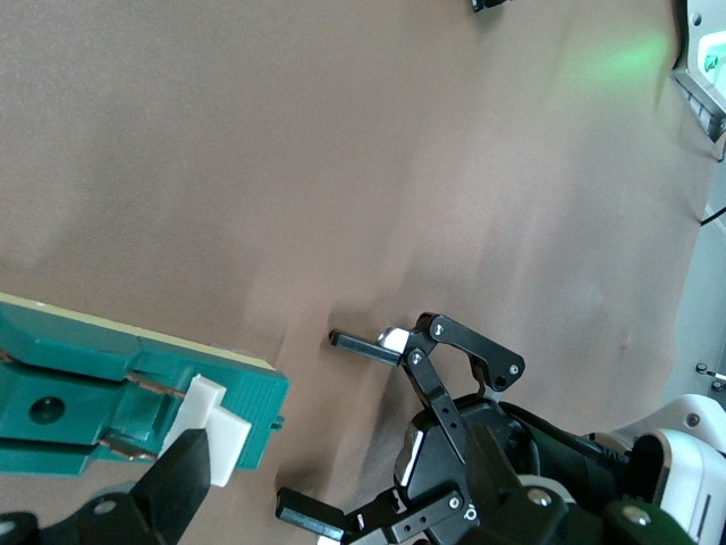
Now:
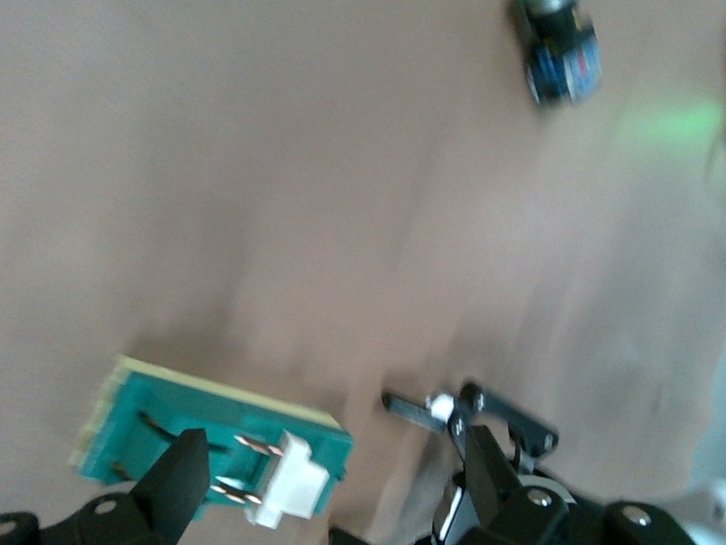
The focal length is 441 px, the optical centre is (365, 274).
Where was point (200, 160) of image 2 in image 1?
[62, 32]
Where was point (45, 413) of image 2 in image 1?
out of view
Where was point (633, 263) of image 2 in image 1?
[592, 197]
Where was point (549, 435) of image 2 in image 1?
[514, 366]
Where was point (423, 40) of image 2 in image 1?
out of view
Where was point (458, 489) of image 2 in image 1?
[419, 434]
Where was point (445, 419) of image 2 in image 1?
[399, 351]
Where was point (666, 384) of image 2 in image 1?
[631, 326]
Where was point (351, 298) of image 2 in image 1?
[280, 220]
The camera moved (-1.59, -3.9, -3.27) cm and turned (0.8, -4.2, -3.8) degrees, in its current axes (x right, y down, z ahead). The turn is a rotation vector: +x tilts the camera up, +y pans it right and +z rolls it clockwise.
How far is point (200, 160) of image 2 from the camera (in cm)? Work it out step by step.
Match in image 1: (62, 32)
Lens distortion: small
Without the rotation = (62, 32) rotated by (-0.8, 4.2, 3.8) degrees = (125, 33)
Parallax in y = 33 − 160 = -127 px
Pixels from centre = 33 − 274 = -241 px
Depth = (focal length × move down − pixels from centre × move ahead) ÷ parallax = (441 × (-3.9) − (-241) × (-3.27)) ÷ (-127) = (-1719.9 − 788.07) ÷ (-127) = -2507.97 ÷ (-127) = 19.7 cm
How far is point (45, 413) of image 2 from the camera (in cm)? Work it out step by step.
Match in image 1: out of view, so can't triangulate
Estimated depth ≈ 18.1 cm
